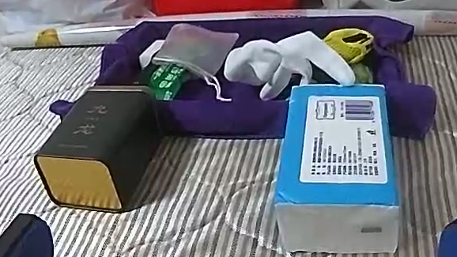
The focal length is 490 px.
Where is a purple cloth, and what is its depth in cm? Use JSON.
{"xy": [204, 111], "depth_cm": 49.2}
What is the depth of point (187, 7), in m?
0.759
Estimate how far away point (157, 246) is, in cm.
38.4
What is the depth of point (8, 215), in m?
0.427
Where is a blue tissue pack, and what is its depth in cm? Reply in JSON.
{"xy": [339, 162], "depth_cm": 35.9}
